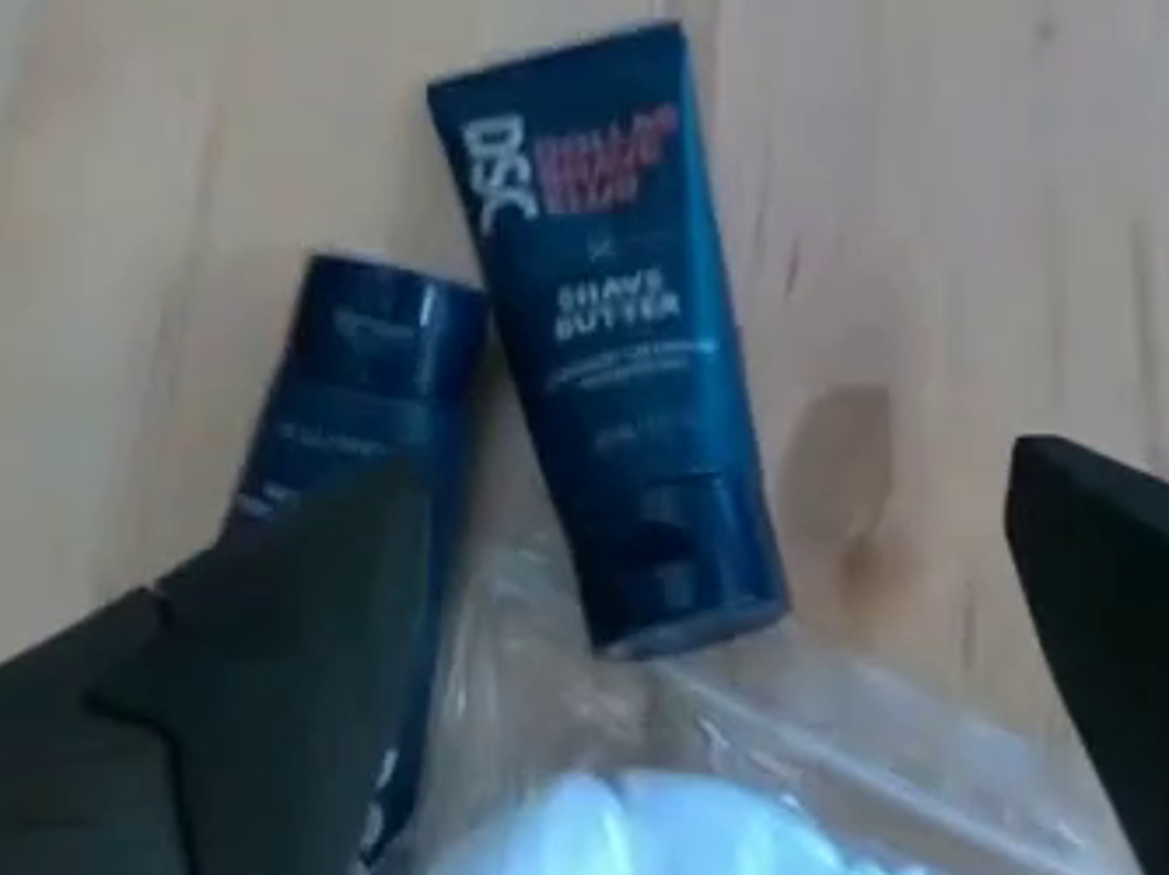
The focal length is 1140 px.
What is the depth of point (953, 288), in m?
0.186
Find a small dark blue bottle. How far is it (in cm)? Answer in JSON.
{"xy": [386, 323], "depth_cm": 16.2}
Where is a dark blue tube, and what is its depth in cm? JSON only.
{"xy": [565, 124], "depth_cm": 19.0}
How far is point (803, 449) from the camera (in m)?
0.180
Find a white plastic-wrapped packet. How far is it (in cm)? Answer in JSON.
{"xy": [736, 778], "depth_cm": 16.6}
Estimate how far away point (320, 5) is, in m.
0.211
